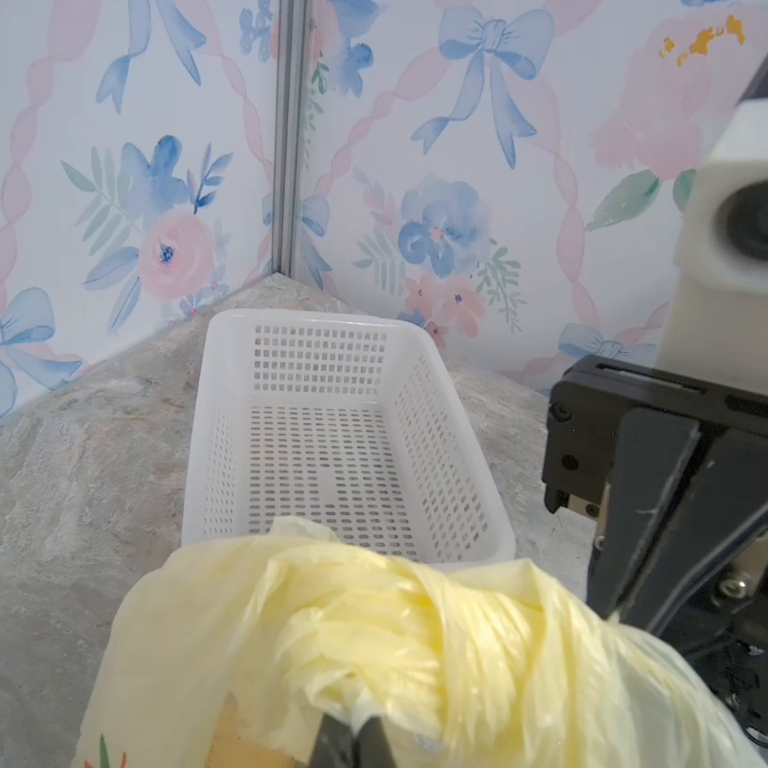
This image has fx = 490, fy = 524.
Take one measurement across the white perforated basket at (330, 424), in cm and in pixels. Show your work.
Real span ≈ 26.4 cm
Edges: (194, 423), (478, 446)
Span in the image = sqrt((478 - 194)^2 + (446 - 423)^2) = 285 px
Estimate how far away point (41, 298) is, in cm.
54.7
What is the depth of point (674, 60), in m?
0.519
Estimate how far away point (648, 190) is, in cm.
58.2
